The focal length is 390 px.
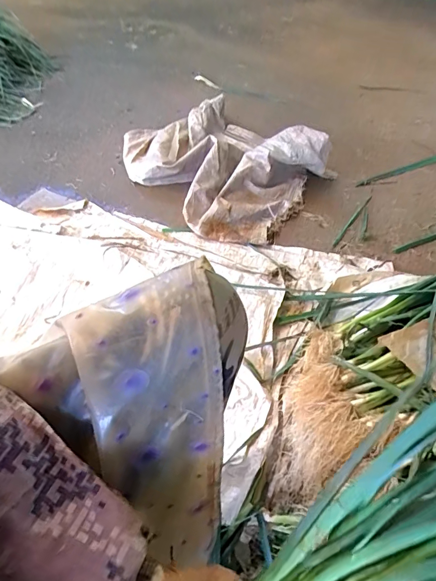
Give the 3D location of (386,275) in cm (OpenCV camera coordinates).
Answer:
(37.6, -3.3, 87.4)

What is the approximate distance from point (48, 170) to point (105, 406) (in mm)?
1093

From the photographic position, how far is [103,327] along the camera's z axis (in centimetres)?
33.7

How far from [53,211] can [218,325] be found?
0.862 meters

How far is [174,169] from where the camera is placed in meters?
1.080

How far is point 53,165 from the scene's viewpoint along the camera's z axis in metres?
1.225

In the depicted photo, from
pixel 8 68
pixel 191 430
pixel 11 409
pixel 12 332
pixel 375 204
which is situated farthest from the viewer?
pixel 8 68

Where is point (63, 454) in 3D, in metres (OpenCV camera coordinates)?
(-0.121, 0.129, 0.308)

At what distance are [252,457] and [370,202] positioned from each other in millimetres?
761

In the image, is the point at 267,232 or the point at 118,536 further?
the point at 267,232

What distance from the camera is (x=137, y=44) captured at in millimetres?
1714

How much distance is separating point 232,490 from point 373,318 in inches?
15.40

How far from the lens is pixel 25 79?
150.2cm

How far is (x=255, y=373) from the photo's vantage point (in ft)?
2.379

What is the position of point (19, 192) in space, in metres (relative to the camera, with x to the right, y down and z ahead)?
(-0.577, -0.287, 1.138)

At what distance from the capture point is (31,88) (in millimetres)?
1467

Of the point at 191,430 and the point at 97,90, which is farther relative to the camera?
the point at 97,90

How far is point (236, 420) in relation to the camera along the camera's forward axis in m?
0.683

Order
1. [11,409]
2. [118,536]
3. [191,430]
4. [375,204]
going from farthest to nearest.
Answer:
[375,204] > [191,430] > [11,409] > [118,536]

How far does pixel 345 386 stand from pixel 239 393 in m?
0.190

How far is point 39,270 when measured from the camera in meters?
0.931

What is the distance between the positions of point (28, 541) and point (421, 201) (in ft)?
3.796
